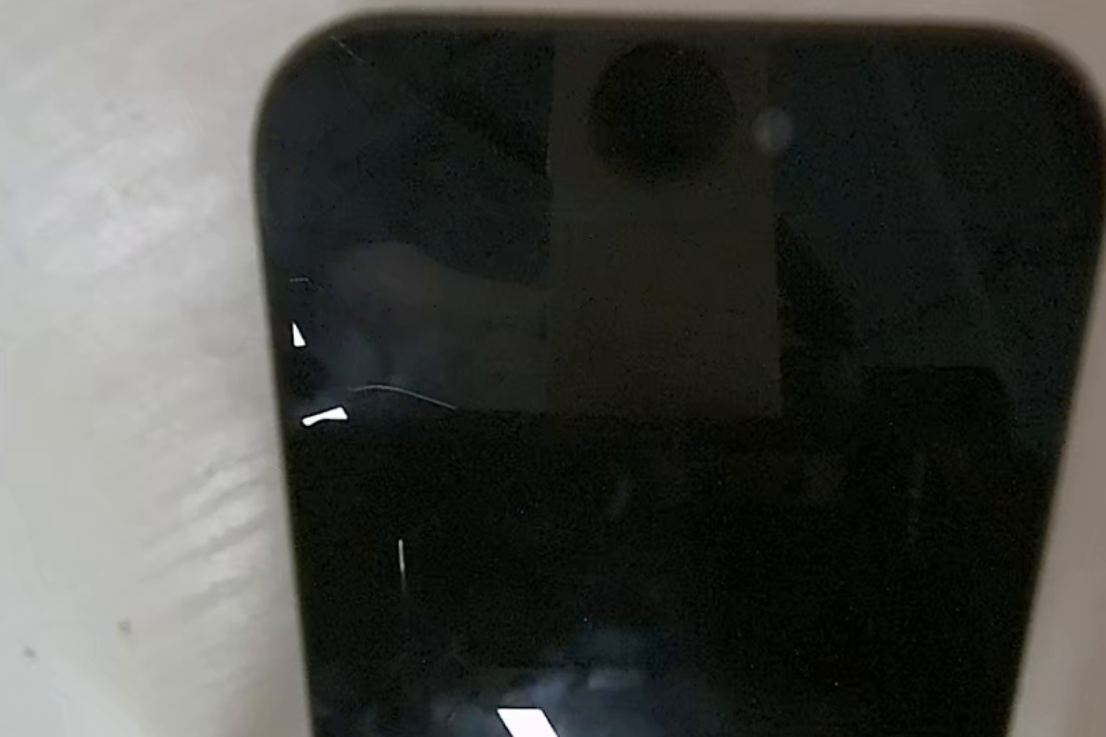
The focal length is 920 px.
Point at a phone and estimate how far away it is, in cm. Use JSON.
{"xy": [677, 281], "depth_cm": 8.1}
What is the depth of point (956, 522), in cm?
8.9
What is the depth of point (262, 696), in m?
0.102
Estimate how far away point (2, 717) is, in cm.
10.3
